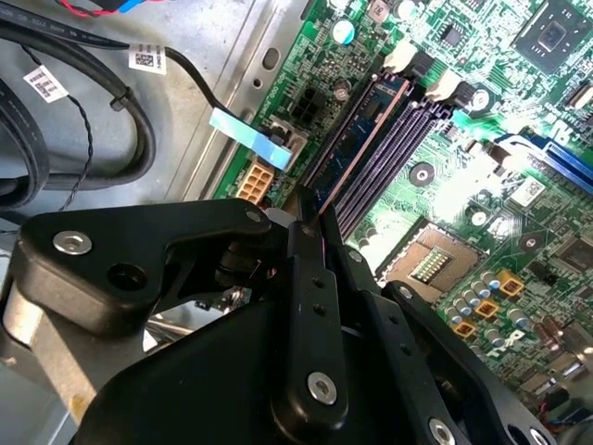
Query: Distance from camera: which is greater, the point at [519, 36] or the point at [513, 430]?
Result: the point at [519, 36]
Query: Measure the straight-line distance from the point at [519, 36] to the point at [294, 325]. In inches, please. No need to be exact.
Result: 6 inches
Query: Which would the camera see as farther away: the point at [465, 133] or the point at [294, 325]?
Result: the point at [465, 133]
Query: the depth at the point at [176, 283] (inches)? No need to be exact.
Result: 4 inches
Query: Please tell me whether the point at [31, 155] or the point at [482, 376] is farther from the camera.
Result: the point at [31, 155]
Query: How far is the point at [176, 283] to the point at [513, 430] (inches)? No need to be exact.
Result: 3 inches
